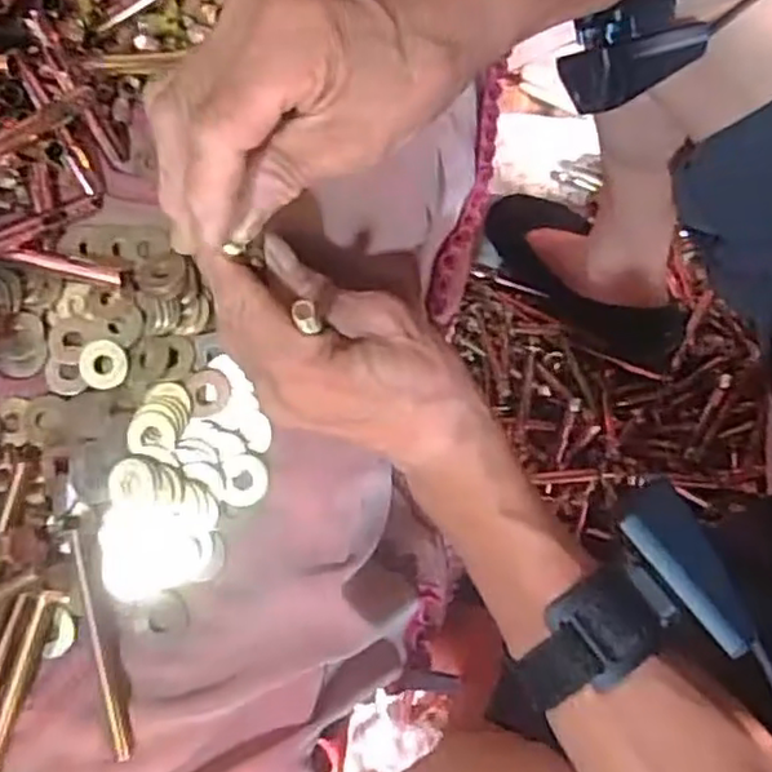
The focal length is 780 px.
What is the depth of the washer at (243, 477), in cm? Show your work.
Opposite edges: (244, 453), (244, 508)
Real span ~ 2.7 cm
Apparent span = 508 - 453 = 55 px
Depth = focal length * real span / apparent span = 780 * 2.7 / 55 = 38.3 cm
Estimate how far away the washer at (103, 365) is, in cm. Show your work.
Opposite edges: (103, 339), (103, 391)
Real span ~ 2.7 cm
Apparent span = 391 - 339 = 52 px
Depth = focal length * real span / apparent span = 780 * 2.7 / 52 = 40.5 cm
